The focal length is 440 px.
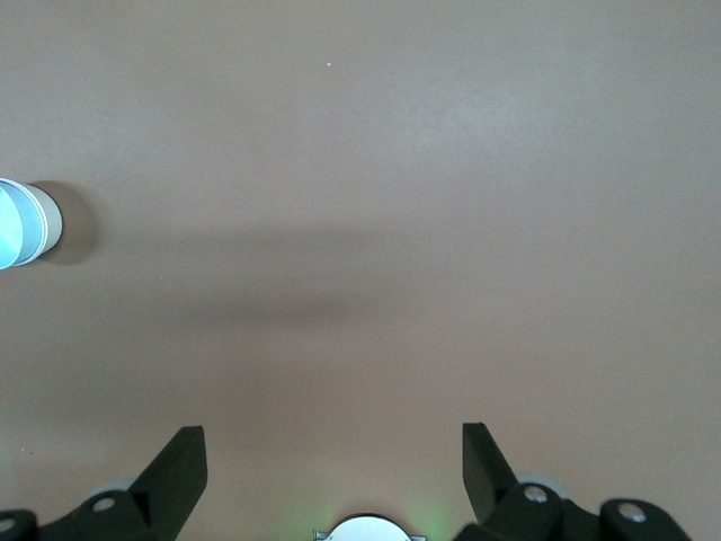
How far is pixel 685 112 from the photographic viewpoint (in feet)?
1.785

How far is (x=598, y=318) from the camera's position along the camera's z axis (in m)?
0.611

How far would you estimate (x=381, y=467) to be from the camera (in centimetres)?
68.9

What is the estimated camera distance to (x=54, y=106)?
1.941 feet

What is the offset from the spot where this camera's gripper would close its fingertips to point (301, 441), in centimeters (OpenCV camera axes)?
(-8.7, 20.7, 52.4)

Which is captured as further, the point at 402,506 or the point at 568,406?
the point at 402,506

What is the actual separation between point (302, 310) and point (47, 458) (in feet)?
1.702

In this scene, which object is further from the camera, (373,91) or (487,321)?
(487,321)

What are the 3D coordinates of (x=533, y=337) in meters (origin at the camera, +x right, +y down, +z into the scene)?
(0.244, 0.094, 0.624)

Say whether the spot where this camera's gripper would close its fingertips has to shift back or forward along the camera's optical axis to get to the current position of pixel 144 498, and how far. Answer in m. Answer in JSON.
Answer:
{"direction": "back", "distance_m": 0.051}

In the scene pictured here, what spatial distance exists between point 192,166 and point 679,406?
0.781 m

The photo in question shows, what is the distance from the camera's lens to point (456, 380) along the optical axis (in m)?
0.646

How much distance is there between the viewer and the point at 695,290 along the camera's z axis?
1.945 ft

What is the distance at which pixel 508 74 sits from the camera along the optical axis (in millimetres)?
548

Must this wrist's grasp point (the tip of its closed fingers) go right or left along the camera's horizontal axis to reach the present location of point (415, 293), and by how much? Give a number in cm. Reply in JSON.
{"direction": "right", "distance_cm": 8.4}

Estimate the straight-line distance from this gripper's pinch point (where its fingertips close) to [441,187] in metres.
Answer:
0.468

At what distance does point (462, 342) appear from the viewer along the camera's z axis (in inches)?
24.88

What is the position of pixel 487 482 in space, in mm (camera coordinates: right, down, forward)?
(34, 57, 117)

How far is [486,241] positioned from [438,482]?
1.280ft

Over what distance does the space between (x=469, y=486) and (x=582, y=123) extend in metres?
0.548

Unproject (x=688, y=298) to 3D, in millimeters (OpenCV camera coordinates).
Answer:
(450, 36, 596)

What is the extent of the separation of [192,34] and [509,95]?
417mm

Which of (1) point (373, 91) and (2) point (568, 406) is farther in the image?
(2) point (568, 406)

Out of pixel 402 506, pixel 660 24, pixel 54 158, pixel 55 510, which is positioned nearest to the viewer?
pixel 660 24

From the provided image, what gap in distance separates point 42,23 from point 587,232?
774 millimetres

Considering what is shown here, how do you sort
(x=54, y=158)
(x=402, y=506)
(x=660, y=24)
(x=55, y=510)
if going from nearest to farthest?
1. (x=660, y=24)
2. (x=54, y=158)
3. (x=402, y=506)
4. (x=55, y=510)

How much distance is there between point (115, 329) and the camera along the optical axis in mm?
665
